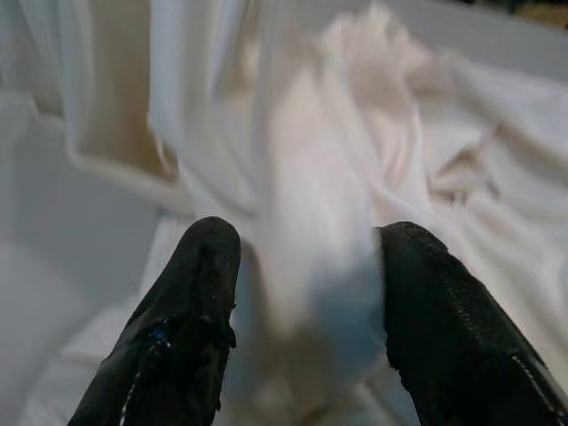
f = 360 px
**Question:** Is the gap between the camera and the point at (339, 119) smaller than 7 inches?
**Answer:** yes

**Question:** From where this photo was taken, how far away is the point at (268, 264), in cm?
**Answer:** 9.5 centimeters

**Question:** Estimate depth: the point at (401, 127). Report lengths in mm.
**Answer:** 172 millimeters

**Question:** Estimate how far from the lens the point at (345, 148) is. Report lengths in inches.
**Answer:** 4.8 inches

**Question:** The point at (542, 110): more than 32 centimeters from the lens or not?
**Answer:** no

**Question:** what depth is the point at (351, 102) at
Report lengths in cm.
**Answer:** 15.0 centimeters

